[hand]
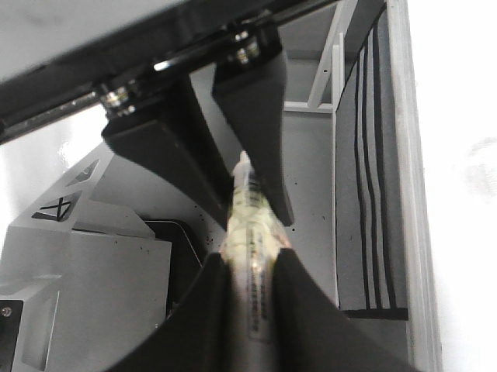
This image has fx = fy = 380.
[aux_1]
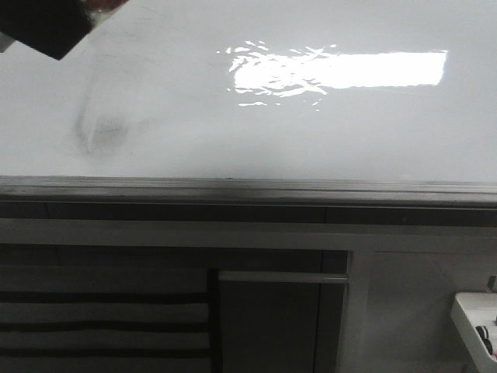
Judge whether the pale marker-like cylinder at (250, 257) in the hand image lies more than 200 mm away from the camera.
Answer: No
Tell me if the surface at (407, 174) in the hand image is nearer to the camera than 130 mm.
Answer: No
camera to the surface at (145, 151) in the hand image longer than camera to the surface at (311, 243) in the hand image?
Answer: No
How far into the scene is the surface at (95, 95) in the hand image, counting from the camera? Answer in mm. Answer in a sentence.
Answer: In camera coordinates, the surface at (95, 95) in the hand image has a depth of 113 mm.
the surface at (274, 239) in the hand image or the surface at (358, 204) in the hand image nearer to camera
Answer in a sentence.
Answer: Of the surface at (274, 239) in the hand image and the surface at (358, 204) in the hand image, the shallower in depth is the surface at (274, 239) in the hand image.
